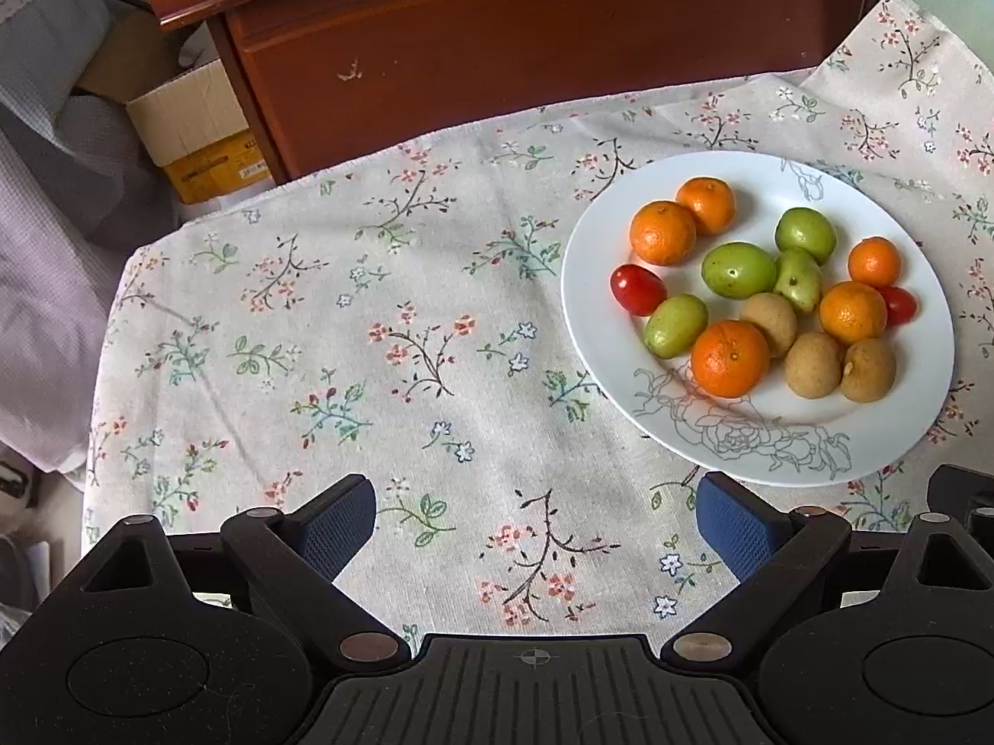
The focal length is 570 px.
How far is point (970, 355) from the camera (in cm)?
24.3
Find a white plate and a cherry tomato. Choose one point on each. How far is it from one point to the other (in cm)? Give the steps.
White plate: at (771, 435), depth ≈ 22.2 cm
Cherry tomato: at (639, 290), depth ≈ 25.0 cm
Difference across the image ≈ 8.1 cm
Depth difference = 25.0 − 22.2 = 2.8 cm
Distance = √(difference across the image² + depth difference²) = √(8.1² + 2.8²) = 8.6 cm
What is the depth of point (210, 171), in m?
0.453
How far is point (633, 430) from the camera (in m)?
0.240
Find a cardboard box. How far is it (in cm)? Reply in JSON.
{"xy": [190, 122], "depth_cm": 39.5}
